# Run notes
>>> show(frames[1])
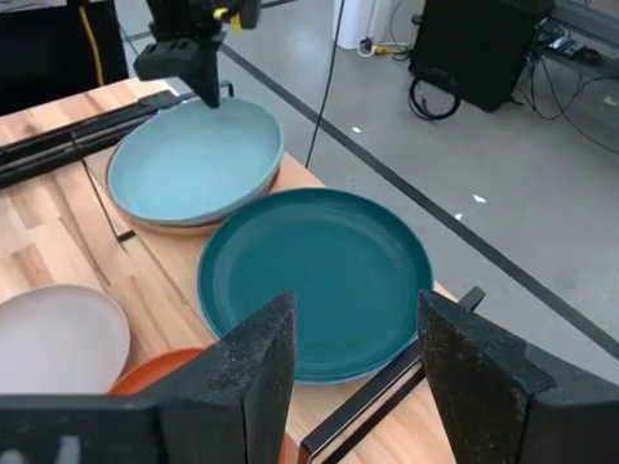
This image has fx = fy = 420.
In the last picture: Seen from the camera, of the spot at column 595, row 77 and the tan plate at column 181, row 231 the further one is the spot at column 595, row 77.
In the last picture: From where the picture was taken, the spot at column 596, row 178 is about 2.1 m away.
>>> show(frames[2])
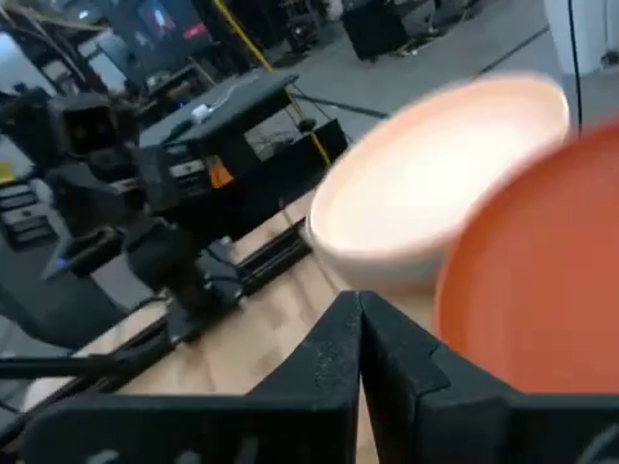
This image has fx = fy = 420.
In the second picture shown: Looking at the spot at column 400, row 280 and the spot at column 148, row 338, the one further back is the spot at column 148, row 338.
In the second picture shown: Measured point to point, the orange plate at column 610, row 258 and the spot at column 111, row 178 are 0.4 m apart.
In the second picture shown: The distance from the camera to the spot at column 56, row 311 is 1.1 m.
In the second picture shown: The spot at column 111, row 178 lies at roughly 0.4 m from the camera.
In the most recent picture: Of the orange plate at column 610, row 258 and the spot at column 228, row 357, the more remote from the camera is the spot at column 228, row 357.
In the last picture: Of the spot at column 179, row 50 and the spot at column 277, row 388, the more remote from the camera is the spot at column 179, row 50.
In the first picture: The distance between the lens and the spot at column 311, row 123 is 2.3 m.
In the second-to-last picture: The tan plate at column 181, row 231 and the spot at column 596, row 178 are 2.3 m apart.
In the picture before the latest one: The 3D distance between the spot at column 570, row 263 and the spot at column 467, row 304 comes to 1.6 m.
